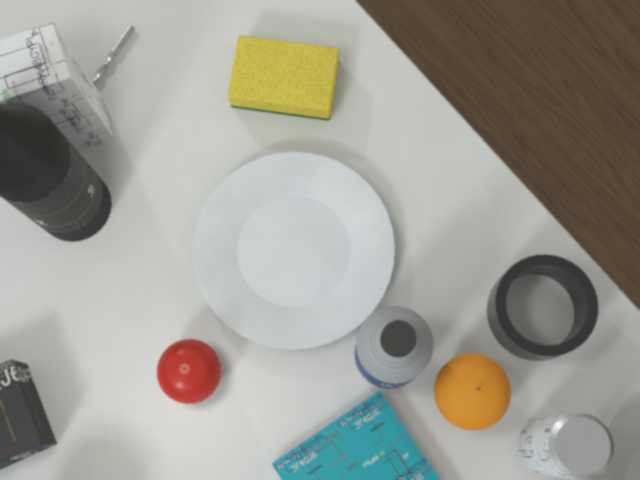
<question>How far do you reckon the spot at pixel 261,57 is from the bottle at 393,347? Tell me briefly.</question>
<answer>Roughly 34.6 centimeters in a straight line.</answer>
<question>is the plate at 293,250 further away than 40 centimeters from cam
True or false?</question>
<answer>true</answer>
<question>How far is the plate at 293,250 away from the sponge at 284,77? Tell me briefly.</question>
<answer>approx 17.6 centimeters</answer>
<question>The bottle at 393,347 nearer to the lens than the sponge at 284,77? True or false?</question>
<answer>true</answer>
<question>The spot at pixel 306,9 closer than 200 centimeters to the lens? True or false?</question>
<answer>true</answer>
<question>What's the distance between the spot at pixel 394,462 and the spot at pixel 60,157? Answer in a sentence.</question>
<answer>They're about 40.8 centimeters apart.</answer>
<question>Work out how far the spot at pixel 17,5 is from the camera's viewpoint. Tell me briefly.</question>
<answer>97.2 centimeters from the camera.</answer>
